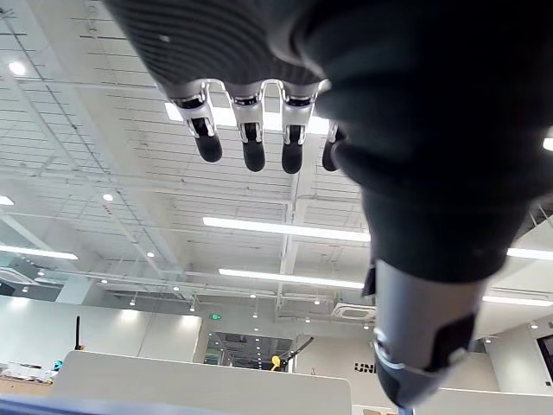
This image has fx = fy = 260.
Can you tell how far point <248, 157> is from the camera?

17.9 centimeters.

Find the distance between point <117, 361> and the camera.

100.8 centimeters.

Point <257, 157> or point <423, 334>: which one is nearer the camera?

Point <423, 334>.

